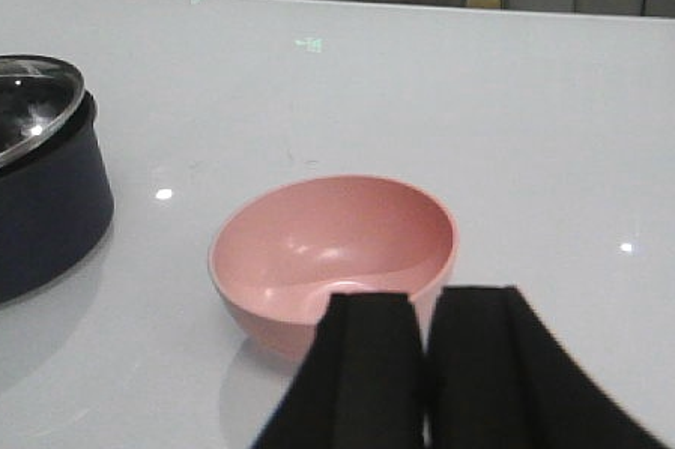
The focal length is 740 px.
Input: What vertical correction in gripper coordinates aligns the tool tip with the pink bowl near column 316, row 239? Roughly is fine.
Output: 6 inches down.
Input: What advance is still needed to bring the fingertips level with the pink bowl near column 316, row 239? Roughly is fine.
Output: Roughly 12 inches.
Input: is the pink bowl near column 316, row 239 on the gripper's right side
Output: No.
